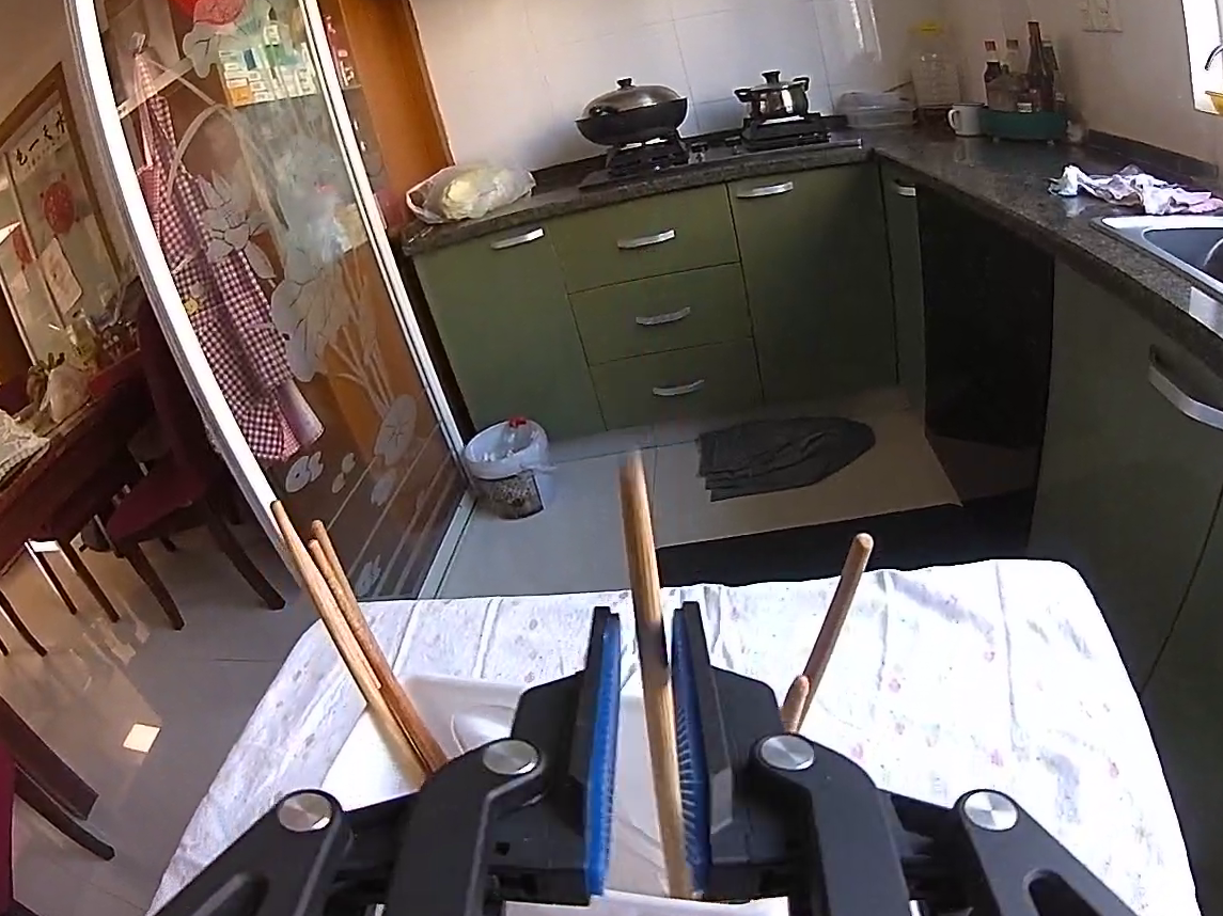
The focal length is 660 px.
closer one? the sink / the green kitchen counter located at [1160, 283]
the green kitchen counter

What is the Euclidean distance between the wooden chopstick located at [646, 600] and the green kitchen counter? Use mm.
~701mm

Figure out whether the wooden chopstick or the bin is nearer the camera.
the wooden chopstick

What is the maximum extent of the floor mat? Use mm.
~514mm

